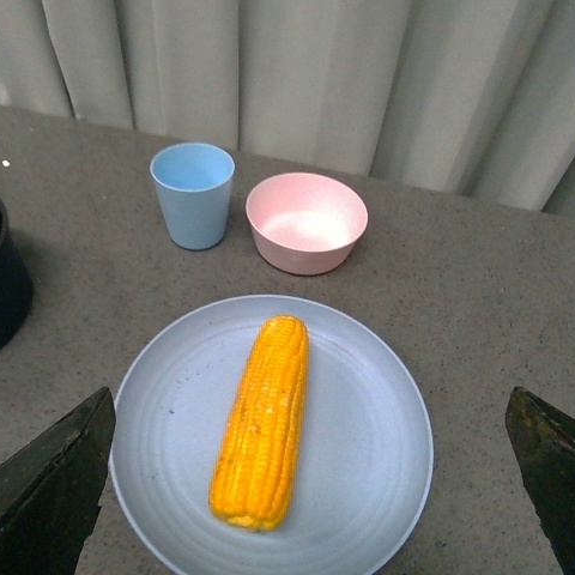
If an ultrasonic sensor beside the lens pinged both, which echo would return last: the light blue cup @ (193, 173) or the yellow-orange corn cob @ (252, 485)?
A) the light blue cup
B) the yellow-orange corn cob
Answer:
A
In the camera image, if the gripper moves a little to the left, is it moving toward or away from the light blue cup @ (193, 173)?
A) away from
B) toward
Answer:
B
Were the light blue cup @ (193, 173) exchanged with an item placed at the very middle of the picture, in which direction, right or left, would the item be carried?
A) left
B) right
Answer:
A
